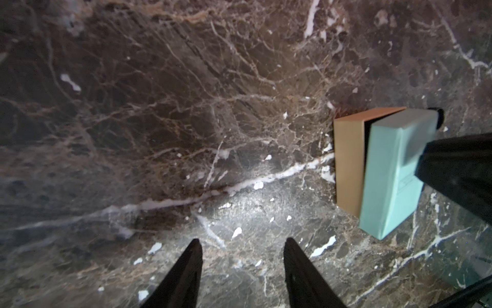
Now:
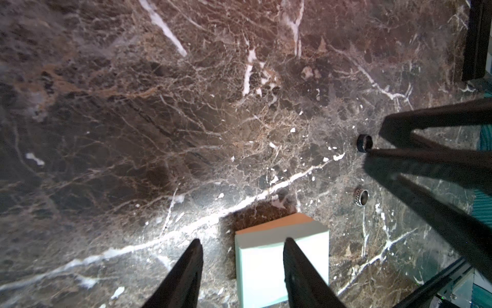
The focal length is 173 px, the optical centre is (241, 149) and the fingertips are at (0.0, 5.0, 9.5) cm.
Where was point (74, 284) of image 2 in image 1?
[111, 232]
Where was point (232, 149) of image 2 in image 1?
[285, 103]
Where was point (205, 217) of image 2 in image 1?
[249, 179]
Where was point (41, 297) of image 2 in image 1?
[78, 241]
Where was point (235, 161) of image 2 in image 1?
[287, 118]
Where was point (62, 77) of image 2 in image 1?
out of view
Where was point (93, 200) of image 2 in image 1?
[132, 141]
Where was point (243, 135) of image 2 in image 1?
[299, 88]
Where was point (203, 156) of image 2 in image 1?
[253, 107]
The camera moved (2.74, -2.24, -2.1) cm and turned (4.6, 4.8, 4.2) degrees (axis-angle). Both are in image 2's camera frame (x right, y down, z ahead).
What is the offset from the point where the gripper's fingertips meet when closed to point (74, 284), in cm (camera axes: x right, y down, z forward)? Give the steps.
In image 1: (111, 232)
Lens distortion: small, but non-square pixels can throw off triangulation
Depth ≈ 10.9 cm
Right of the camera ≈ -10.6 cm
Down from the camera ≈ 8.0 cm
Offset = (right, down, depth) - fingertips = (-10.6, 8.0, 10.9) - (0.0, 5.0, 9.5) = (-10.6, 3.0, 1.4) cm
Is that point where the fingertips would close? no
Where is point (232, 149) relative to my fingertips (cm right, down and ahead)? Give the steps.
In image 1: (285, 103)
Lens distortion: small
Without the rotation = (285, 103) rotated by (-4.6, -4.8, -4.2) degrees = (266, 116)
Shift in x = 266 - 232 = 34 px
Pixels from centre = 266 - 241 = 25 px
Depth = (focal length × move right - pixels from centre × move ahead) / shift = (173 × 2.74 - 25 × (-2.1)) / 34 = (474.02 - (-52.5)) / 34 = 526.52 / 34 = 15.5 cm
Right of the camera = (x - centre x) × depth / focal length = (232 - 241) × 15.5 / 173 = -0.8 cm
Down from the camera = (y - centre y) × depth / focal length = (149 - 149) × 15.5 / 173 = 0.0 cm
Offset = (right, down, depth) - fingertips = (-0.8, 0.0, 15.5) - (0.0, 5.0, 9.5) = (-0.8, -5.0, 6.0) cm
Is that point where the fingertips would close? no
